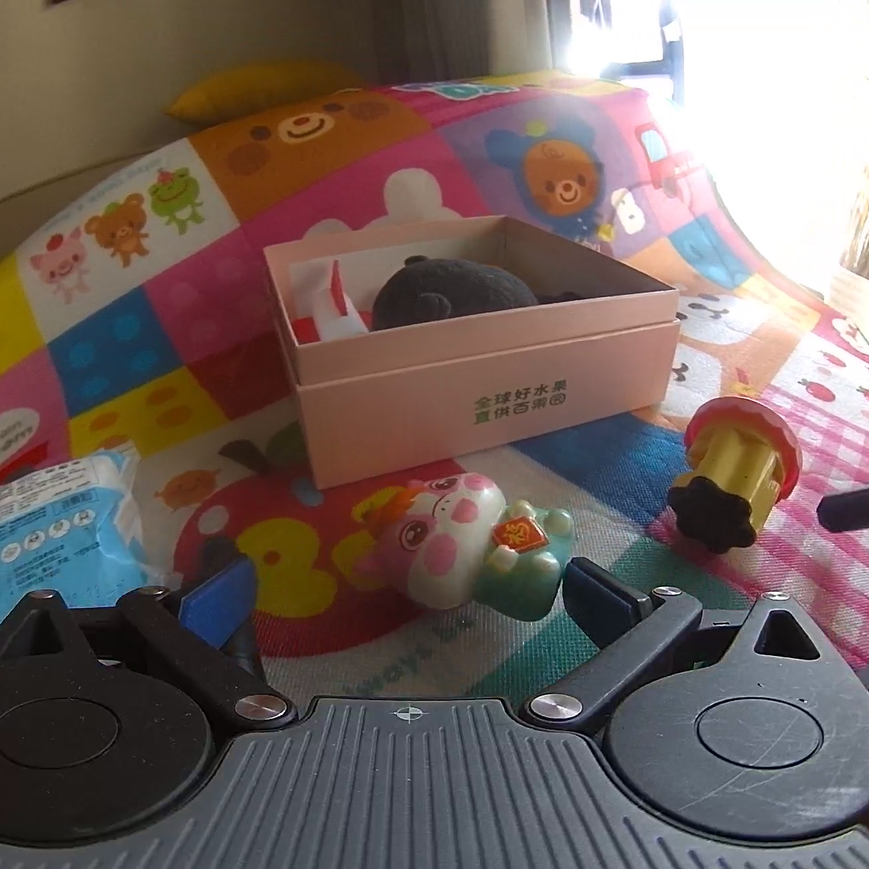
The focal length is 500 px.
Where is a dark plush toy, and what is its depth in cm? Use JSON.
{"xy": [430, 289], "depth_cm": 23.2}
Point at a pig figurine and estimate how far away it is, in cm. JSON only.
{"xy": [452, 543], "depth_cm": 14.2}
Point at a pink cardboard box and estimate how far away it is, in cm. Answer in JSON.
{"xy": [385, 401], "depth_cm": 20.1}
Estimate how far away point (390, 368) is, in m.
0.195
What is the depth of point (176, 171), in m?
0.360
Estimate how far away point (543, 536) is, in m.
0.144
